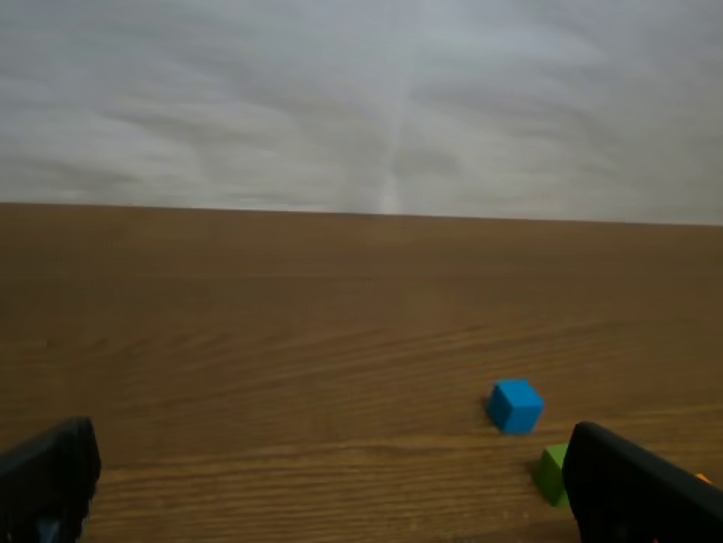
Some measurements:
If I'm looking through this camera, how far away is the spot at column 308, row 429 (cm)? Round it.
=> approximately 33 centimetres
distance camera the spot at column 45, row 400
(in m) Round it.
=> approximately 0.31 metres
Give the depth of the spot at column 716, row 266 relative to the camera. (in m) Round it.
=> approximately 0.73 metres
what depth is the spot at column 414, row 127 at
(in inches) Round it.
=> approximately 25 inches
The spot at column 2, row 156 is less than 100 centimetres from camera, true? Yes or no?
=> yes
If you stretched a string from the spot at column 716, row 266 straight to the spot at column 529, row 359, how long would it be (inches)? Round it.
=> approximately 18 inches
